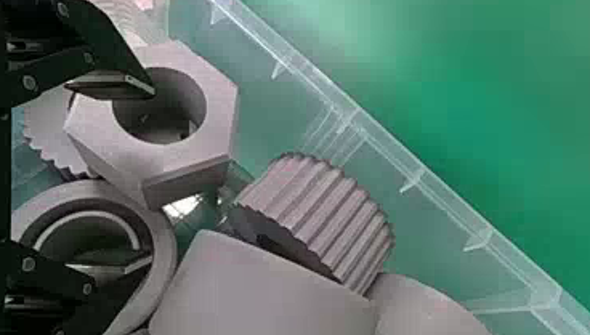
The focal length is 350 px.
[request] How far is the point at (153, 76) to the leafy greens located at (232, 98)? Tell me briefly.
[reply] I don't see the leafy greens anywhere in the frame.
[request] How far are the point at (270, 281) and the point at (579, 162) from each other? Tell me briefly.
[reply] It comes to 0.474 m.
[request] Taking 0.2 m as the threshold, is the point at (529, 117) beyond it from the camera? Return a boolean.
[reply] True
